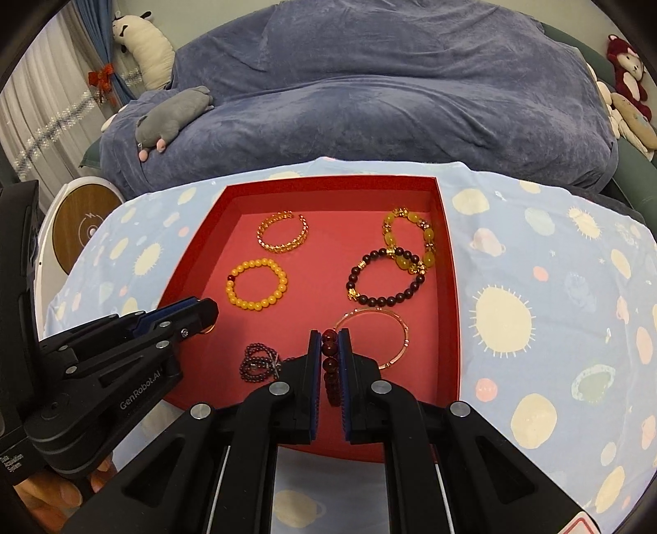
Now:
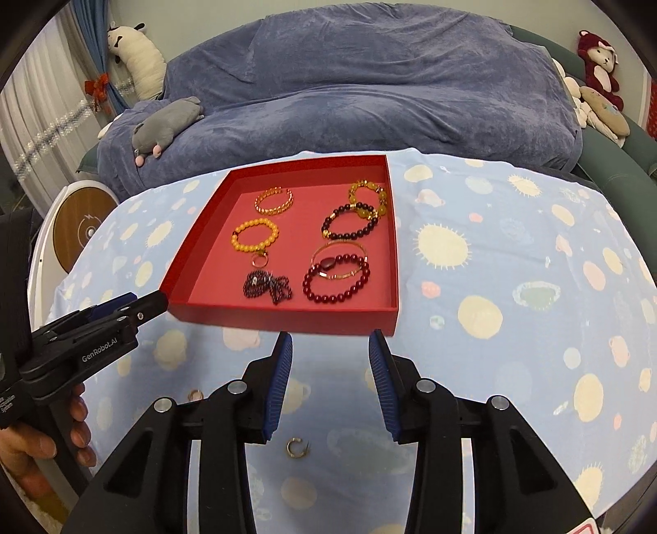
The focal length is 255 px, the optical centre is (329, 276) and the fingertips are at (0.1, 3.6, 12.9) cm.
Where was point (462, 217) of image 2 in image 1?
[526, 273]
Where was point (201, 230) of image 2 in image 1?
[192, 264]
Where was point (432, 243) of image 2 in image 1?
[492, 317]
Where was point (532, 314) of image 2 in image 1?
[585, 409]
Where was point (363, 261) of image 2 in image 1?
[403, 346]
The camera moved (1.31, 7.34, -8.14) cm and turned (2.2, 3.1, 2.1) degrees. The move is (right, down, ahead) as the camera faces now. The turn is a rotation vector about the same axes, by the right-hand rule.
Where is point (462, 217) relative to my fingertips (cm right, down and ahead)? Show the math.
Same point in image 1: (526, 273)
Lens distortion: too large to triangulate
Estimated depth ≈ 28.8 cm
Right of the camera ≈ 17.0 cm
Down from the camera ≈ -7.5 cm
Offset = (right, down, depth) - fingertips = (17.0, -7.5, 28.8) - (0.1, 3.6, 12.9) = (16.9, -11.1, 15.9) cm
Is that point where the fingertips would close? no
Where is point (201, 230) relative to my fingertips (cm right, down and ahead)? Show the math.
Same point in image 1: (192, 264)
Lens distortion: too large to triangulate
Estimated depth ≈ 30.0 cm
Right of the camera ≈ -16.8 cm
Down from the camera ≈ -6.1 cm
Offset = (right, down, depth) - fingertips = (-16.8, -6.1, 30.0) - (0.1, 3.6, 12.9) = (-16.9, -9.7, 17.1) cm
Is that point where the fingertips would close? no
